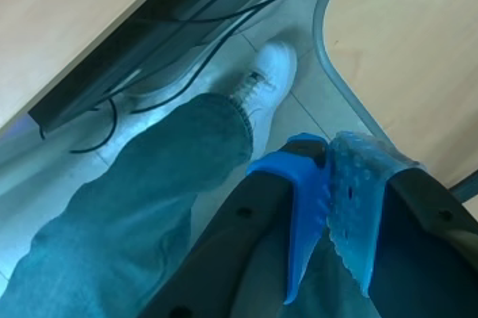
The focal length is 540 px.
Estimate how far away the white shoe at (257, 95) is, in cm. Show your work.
True size ≈ 8.9 cm
Edges: (237, 87), (277, 104)
Size in the image = sqrt((277 - 237)^2 + (104 - 87)^2) = 43 px
Distance = focal length * true size / size in the image = 540 * 8.9 / 43 = 111.8 cm
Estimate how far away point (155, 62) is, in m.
0.800
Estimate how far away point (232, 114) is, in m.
1.041
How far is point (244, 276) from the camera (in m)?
0.077
